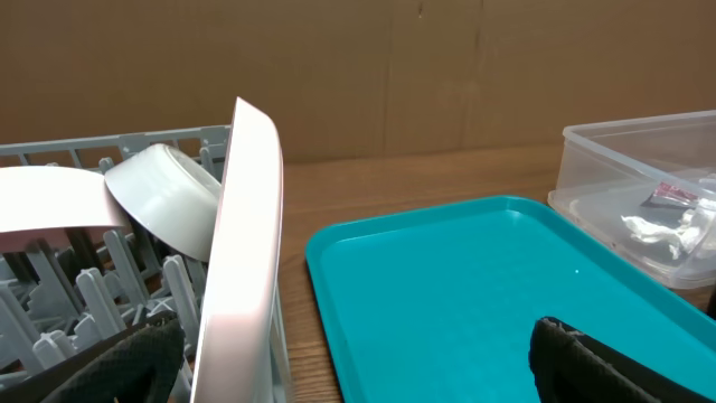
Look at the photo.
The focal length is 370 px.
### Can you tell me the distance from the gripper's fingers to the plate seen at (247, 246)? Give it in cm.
4.4

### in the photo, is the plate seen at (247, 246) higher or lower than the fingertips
higher

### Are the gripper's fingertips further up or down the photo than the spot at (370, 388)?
up

